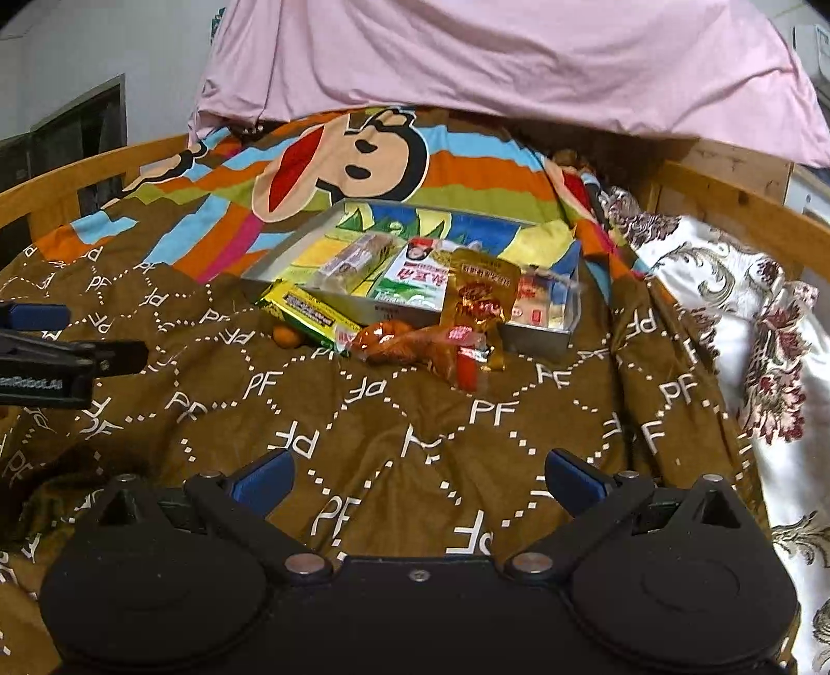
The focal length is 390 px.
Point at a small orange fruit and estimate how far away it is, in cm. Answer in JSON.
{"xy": [288, 336], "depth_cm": 34.1}
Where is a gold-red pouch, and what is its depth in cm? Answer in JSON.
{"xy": [480, 304], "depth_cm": 30.8}
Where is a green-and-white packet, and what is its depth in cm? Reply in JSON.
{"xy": [418, 278], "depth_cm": 39.2}
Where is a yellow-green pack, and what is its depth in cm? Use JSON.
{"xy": [306, 309], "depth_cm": 34.4}
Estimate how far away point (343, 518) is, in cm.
19.9
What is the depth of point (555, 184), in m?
0.566
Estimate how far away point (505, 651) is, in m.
0.038
